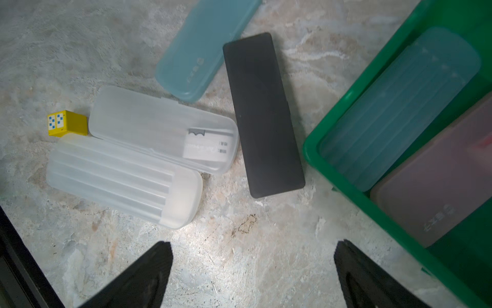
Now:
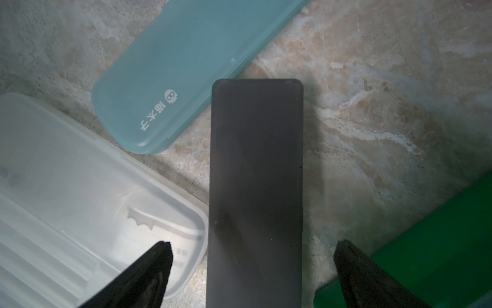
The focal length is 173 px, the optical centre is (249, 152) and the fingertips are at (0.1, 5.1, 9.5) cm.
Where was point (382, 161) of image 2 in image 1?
[328, 68]
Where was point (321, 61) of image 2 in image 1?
[280, 25]
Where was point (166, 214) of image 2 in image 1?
[210, 125]
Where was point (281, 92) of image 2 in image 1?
[259, 39]
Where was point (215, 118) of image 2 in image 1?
[228, 63]
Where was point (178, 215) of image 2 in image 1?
[217, 124]
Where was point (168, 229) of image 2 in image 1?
[213, 132]
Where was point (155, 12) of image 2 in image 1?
[179, 24]
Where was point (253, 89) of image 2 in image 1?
[245, 43]
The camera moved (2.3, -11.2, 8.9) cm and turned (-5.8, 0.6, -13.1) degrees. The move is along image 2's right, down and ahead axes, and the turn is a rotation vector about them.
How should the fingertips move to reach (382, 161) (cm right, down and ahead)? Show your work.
Same point in image 1: (328, 68)
Lens distortion: small, but non-square pixels can throw off triangulation
Depth by eye ≈ 14.1 cm
Right of the camera = (x - centre x) × depth / focal length = (382 - 249) × 14.1 / 173 = 10.8 cm
Down from the camera = (y - centre y) × depth / focal length = (161 - 152) × 14.1 / 173 = 0.7 cm
From the fingertips = (right, down, depth) - fingertips = (10.8, 0.7, 14.1) - (0.1, 5.1, 9.5) = (10.7, -4.4, 4.6) cm
Between the fingers? no
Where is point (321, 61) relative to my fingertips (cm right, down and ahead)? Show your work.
Same point in image 1: (280, 25)
Lens distortion: small, but non-square pixels can throw off triangulation
Depth by eye ≈ 14.4 cm
Right of the camera ≈ 6.1 cm
Down from the camera ≈ -7.0 cm
From the fingertips = (right, down, depth) - fingertips = (6.1, -7.0, 14.4) - (0.1, 5.1, 9.5) = (6.0, -12.1, 4.9) cm
Between the fingers? no
